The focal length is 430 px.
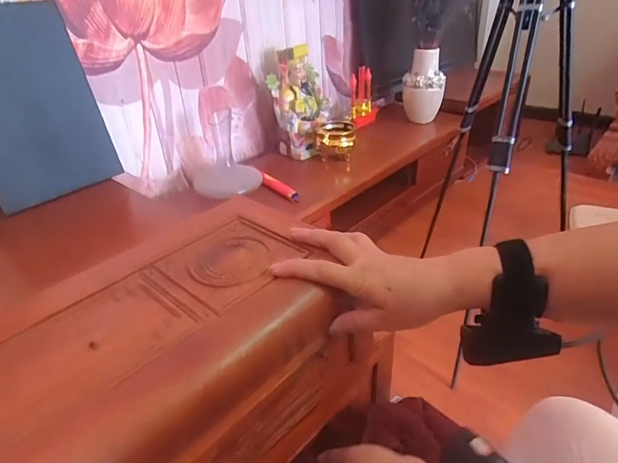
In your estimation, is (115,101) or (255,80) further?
(255,80)

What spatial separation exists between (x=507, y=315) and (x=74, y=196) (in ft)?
3.539

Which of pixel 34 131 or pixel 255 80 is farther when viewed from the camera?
pixel 255 80

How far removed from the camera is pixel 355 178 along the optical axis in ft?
5.051

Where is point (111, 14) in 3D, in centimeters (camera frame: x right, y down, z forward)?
(-54.4, -59.9, 118.4)

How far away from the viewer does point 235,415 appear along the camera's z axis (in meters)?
0.320

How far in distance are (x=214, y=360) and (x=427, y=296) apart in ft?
0.546

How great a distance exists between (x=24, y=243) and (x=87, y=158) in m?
0.264

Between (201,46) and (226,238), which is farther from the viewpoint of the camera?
(201,46)

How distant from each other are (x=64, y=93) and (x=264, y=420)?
1045 millimetres

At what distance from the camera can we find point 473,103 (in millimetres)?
1070

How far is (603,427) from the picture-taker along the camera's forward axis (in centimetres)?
45.7

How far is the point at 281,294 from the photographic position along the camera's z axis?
361 mm

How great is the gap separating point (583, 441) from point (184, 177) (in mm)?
1288

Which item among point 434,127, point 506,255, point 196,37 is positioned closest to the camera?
point 506,255

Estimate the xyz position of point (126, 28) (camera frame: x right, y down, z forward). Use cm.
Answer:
(-51.7, -57.6, 122.0)

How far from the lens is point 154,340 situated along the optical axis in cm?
31.7

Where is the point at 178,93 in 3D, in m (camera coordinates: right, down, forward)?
(-0.418, -0.442, 1.377)

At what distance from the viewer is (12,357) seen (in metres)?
0.310

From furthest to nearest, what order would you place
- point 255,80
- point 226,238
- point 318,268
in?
point 255,80 → point 226,238 → point 318,268

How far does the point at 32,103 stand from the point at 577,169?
7.602 ft

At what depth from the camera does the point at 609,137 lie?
202.8 cm

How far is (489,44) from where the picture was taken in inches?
40.53
